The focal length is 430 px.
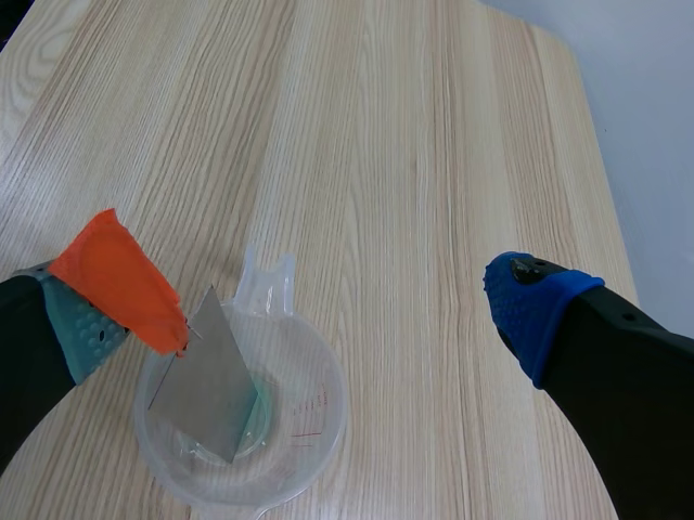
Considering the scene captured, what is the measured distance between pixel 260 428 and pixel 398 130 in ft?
0.980

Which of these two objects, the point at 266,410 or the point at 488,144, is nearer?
the point at 266,410

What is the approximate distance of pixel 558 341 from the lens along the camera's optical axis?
0.090 metres

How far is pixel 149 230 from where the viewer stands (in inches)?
11.70

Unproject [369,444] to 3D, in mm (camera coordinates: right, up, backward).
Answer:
(11, -127, -288)

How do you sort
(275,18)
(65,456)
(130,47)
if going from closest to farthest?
(65,456), (130,47), (275,18)

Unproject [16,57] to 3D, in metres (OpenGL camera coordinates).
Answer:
(-0.254, 0.151, -0.316)

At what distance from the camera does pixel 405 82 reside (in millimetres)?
454

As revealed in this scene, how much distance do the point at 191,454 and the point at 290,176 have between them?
0.716 ft

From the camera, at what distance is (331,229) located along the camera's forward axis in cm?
34.9

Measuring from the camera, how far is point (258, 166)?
0.350 meters

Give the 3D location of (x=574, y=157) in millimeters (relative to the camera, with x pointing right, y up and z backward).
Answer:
(262, 119, -499)

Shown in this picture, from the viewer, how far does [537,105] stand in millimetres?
518

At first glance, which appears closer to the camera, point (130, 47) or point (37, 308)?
point (37, 308)

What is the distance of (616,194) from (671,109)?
15.3cm

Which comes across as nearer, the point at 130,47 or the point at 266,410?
the point at 266,410

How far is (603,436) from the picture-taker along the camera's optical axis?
0.257 ft

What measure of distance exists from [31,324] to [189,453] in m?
0.201

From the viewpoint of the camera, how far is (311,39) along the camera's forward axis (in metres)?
0.433

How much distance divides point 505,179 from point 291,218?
9.43 inches

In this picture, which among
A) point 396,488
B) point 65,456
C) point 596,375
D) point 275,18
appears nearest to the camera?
point 596,375

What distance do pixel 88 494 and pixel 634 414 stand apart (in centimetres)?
26.5

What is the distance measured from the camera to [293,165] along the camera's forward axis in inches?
14.26
